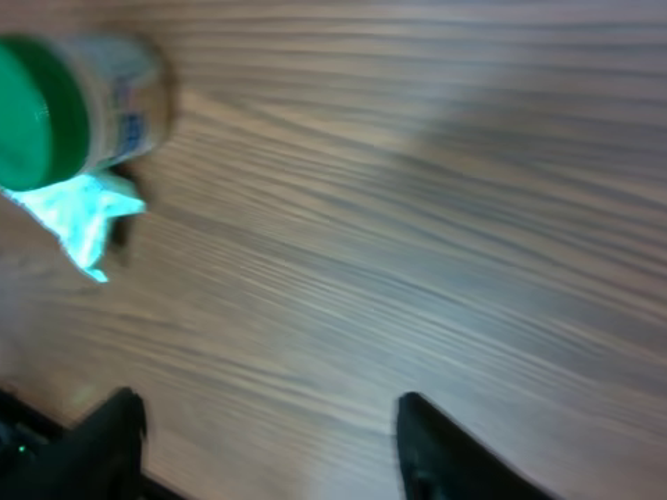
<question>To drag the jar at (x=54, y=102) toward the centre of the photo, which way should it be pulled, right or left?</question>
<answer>right</answer>
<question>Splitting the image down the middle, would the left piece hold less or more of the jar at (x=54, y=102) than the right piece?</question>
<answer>more</answer>
